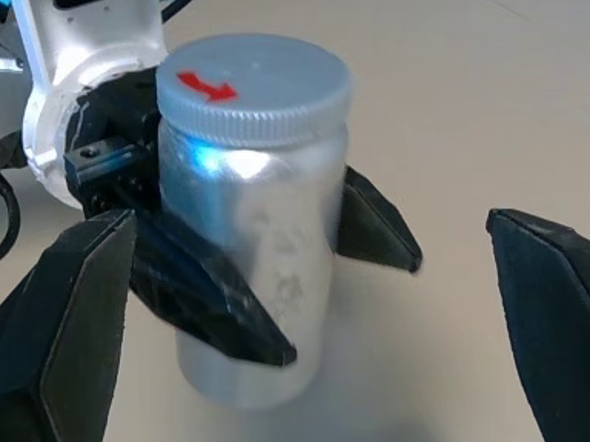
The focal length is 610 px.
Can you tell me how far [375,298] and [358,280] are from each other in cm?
1.7

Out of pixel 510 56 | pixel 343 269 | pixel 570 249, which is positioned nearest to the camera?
pixel 570 249

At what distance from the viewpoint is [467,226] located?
0.386 meters

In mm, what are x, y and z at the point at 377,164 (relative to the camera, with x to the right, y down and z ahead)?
(59, -41, 440)

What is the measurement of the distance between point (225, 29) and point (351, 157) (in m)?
0.283

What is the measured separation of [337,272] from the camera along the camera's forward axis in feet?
1.190

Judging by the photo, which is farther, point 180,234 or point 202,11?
point 202,11

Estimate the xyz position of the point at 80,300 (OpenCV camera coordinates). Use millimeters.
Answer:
(-32, 12, 90)

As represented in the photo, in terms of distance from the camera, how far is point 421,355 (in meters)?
0.315

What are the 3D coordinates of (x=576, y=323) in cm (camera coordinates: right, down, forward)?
(4.3, 1.5, 9.4)

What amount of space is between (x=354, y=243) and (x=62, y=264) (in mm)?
138

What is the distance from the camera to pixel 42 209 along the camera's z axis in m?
0.415

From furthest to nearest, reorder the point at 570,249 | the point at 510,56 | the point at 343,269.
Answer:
the point at 510,56, the point at 343,269, the point at 570,249

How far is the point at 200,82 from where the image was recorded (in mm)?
161

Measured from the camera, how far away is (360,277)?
1.176 feet

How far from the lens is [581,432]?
0.090m

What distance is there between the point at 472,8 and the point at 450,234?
0.376 m

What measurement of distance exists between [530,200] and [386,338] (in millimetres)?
152

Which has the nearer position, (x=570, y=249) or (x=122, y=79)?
(x=570, y=249)

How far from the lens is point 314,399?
0.298 meters

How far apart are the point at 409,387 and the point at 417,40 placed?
405 millimetres

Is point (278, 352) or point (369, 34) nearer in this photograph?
point (278, 352)

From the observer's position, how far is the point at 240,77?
0.164 meters
